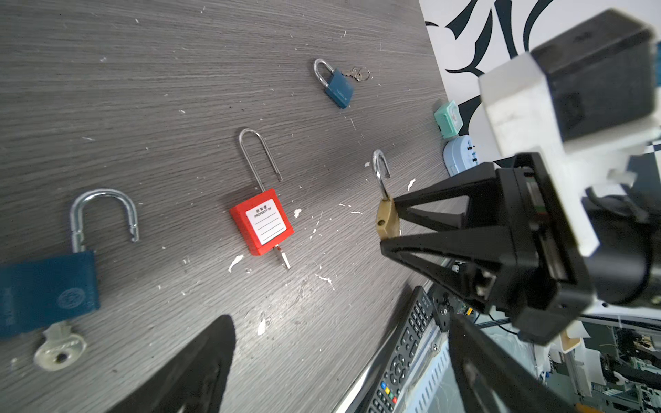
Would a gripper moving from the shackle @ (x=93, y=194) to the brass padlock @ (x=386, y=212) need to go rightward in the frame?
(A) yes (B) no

(A)

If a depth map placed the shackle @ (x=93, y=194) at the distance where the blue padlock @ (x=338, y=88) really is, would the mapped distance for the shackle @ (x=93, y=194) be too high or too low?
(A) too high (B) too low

(A)

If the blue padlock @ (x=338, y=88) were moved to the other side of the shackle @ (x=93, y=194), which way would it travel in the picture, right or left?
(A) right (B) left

(B)

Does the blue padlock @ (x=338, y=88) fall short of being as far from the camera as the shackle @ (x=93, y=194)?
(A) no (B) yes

(A)

